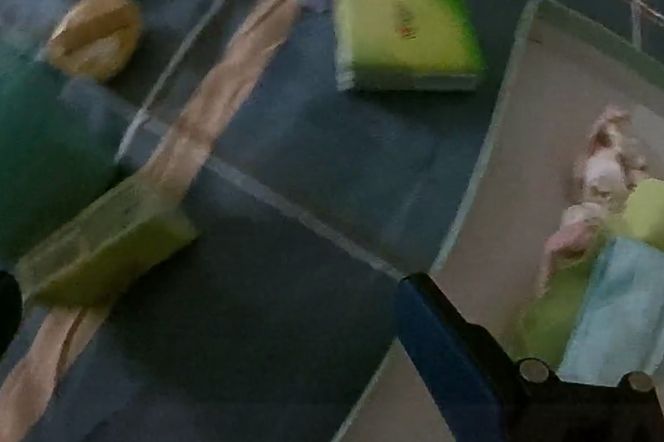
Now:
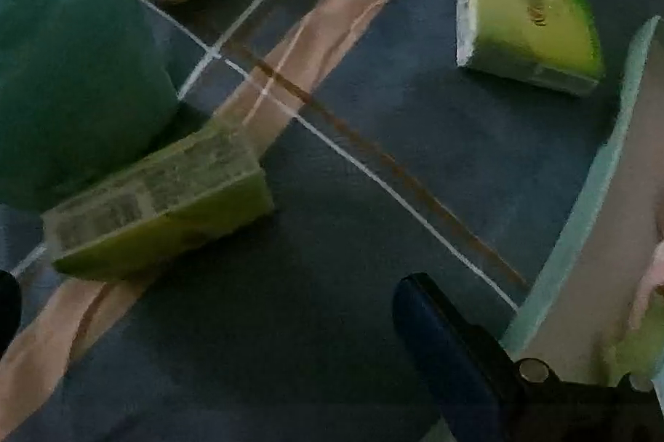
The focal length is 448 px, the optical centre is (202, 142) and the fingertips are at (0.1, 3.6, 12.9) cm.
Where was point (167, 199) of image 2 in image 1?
[97, 241]
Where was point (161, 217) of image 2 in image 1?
[96, 255]
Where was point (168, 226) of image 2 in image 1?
[106, 261]
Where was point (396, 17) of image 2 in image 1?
[287, 57]
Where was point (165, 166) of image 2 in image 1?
[95, 216]
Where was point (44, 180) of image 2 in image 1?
[15, 237]
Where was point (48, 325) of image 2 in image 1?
[39, 349]
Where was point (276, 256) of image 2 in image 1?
[201, 277]
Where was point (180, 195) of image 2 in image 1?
[105, 237]
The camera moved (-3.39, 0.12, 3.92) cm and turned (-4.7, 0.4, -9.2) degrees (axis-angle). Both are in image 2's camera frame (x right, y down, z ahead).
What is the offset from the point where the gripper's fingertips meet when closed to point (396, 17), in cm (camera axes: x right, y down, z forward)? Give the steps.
Same point in image 1: (287, 57)
Lens distortion: too large to triangulate
Depth ≈ 17.0 cm
Right of the camera ≈ 8.1 cm
Down from the camera ≈ -5.2 cm
Offset = (right, down, depth) - fingertips = (8.1, -5.2, 17.0) - (0.1, 3.6, 12.9) = (8.0, -8.8, 4.1) cm
Between the fingers? no
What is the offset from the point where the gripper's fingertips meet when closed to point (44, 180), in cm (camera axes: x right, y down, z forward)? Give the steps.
Same point in image 1: (15, 237)
Lens distortion: too large to triangulate
Depth ≈ 12.3 cm
Right of the camera ≈ -4.6 cm
Down from the camera ≈ 1.1 cm
Offset = (right, down, depth) - fingertips = (-4.6, 1.1, 12.3) - (0.1, 3.6, 12.9) = (-4.7, -2.5, -0.6) cm
Between the fingers? no
